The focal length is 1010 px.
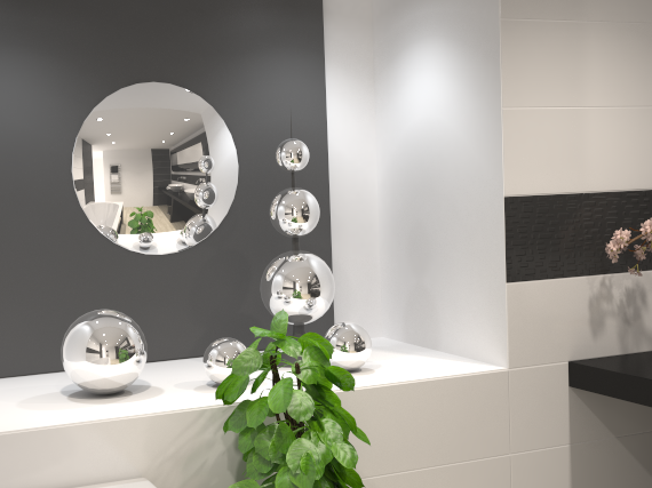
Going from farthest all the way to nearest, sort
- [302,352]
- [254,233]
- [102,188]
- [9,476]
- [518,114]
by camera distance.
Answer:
[254,233], [102,188], [518,114], [302,352], [9,476]

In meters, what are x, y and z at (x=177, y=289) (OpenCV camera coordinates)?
(-0.54, 0.17, 3.67)

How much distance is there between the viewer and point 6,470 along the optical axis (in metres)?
2.63

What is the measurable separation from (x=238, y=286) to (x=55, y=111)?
36.1 inches

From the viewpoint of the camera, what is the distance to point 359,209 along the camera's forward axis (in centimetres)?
401

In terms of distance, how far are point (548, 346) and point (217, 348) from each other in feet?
3.60

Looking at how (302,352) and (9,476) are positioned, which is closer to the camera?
(9,476)

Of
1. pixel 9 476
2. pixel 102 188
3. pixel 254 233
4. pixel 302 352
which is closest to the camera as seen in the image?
pixel 9 476

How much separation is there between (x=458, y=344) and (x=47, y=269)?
1454 millimetres

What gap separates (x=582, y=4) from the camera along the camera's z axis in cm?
338

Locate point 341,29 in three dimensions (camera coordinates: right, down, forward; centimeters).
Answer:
(6, -83, 394)

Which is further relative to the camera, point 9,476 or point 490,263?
point 490,263

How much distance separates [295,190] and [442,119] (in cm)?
58

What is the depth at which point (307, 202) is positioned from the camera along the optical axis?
3.46 meters

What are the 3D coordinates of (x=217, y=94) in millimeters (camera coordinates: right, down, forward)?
(-397, -548, 3710)

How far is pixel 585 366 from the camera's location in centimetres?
333

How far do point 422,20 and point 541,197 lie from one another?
807 mm

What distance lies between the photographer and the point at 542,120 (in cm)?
333

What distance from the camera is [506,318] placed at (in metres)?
3.30

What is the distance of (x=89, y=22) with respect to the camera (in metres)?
3.50

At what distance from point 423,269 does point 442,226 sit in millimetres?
208

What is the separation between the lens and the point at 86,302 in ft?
11.6
